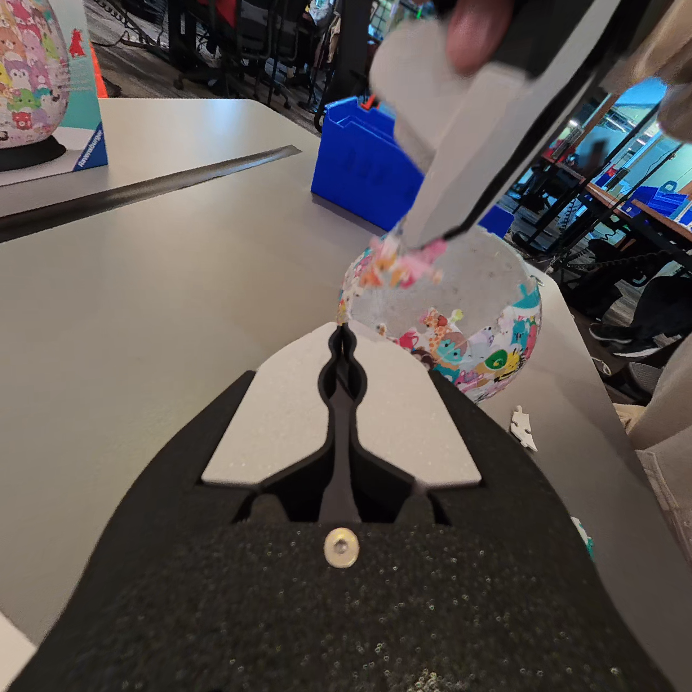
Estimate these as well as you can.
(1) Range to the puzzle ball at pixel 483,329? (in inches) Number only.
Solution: 5.6
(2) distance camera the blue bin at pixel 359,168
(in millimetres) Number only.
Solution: 389
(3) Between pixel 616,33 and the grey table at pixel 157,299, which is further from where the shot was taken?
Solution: grey table at pixel 157,299
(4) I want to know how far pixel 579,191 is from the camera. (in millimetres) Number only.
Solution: 2942
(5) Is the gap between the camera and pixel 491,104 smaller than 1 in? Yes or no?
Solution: No
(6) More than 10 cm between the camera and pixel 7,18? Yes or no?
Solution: Yes
